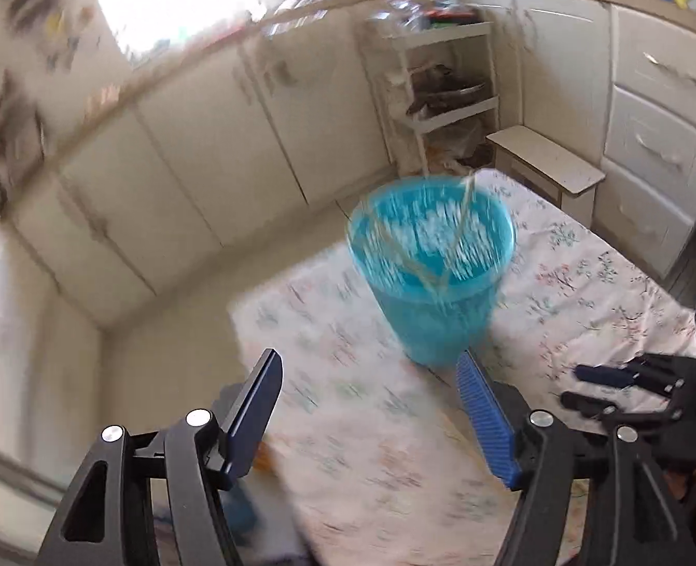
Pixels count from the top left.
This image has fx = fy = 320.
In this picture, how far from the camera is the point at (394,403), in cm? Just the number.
32.5
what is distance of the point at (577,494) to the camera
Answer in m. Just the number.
0.193
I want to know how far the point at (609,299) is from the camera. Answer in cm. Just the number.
30.0
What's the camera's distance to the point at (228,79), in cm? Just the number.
76.7
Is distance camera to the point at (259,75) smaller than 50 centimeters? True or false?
False.
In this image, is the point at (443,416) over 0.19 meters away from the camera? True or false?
True.
